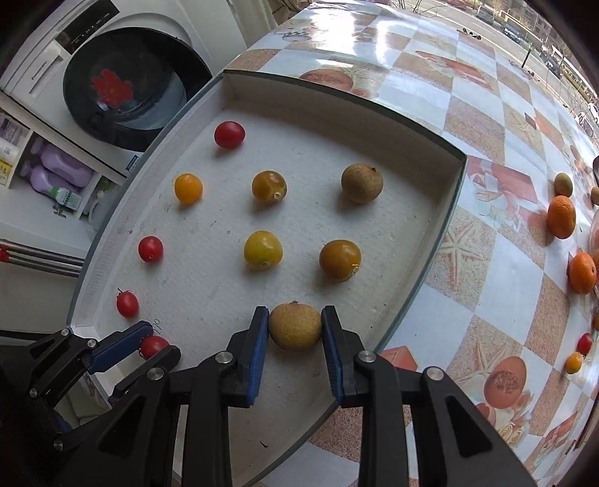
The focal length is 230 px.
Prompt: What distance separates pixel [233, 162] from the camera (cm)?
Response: 16.2 cm.

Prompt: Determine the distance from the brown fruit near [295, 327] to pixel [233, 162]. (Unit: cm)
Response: 12.8 cm.

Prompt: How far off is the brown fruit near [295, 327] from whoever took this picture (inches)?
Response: 4.2 in.

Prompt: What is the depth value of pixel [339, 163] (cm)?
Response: 14.6 cm.

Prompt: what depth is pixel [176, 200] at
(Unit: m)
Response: 0.166 m.

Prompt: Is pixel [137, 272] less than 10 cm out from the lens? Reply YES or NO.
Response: NO.

